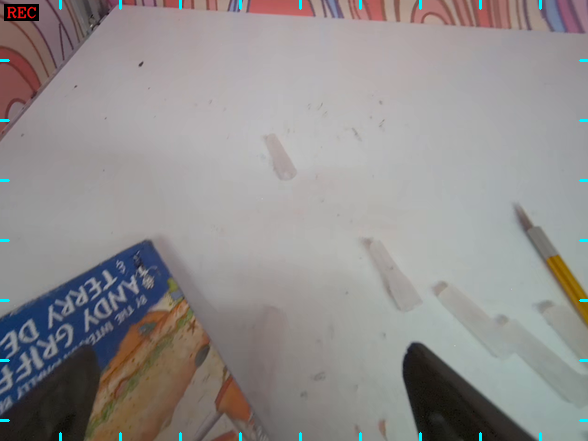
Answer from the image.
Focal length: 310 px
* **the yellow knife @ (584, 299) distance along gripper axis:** 0.075 metres
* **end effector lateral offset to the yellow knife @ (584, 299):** right by 0.199 metres
